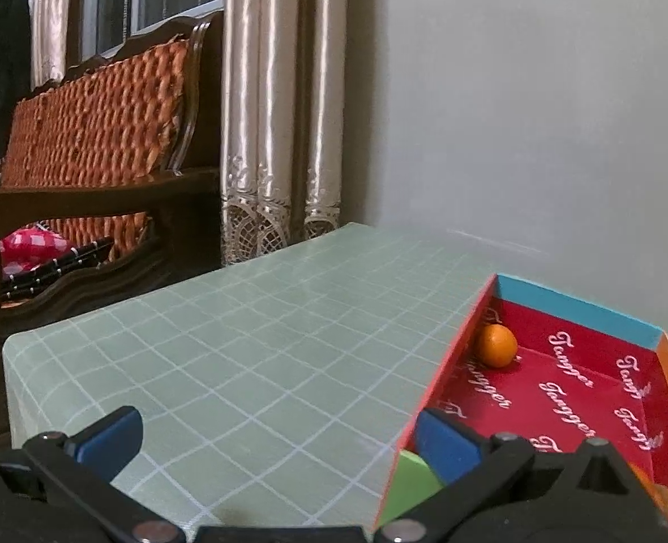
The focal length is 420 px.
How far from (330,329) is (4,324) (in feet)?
1.556

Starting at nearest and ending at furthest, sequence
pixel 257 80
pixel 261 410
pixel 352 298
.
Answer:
1. pixel 261 410
2. pixel 352 298
3. pixel 257 80

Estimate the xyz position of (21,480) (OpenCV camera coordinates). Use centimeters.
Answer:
(-6.9, 4.6, 6.6)

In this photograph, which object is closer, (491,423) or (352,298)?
(491,423)

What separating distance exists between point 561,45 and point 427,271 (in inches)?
14.47

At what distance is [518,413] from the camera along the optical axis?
248 millimetres

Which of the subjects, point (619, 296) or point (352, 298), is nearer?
point (352, 298)

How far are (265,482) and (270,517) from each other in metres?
0.023

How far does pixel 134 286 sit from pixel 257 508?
0.589 m

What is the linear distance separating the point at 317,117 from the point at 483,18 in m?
0.294

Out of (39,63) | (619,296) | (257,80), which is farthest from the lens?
(39,63)

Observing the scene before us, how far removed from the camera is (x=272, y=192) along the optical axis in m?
0.616

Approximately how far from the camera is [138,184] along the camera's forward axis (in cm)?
59.1

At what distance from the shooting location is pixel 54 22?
1.245 m

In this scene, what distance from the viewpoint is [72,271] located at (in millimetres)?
597

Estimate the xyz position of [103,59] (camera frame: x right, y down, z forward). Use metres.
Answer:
(-0.642, -0.638, 0.985)

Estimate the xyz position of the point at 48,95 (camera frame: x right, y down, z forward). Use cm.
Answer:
(-98.5, -66.1, 116.2)

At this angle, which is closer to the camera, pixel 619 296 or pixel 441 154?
pixel 619 296

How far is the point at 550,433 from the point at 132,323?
1.054 ft

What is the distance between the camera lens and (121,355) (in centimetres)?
27.1

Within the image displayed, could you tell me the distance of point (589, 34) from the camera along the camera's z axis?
1.368 feet

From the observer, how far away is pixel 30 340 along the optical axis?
0.889 feet

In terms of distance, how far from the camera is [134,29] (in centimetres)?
110.8
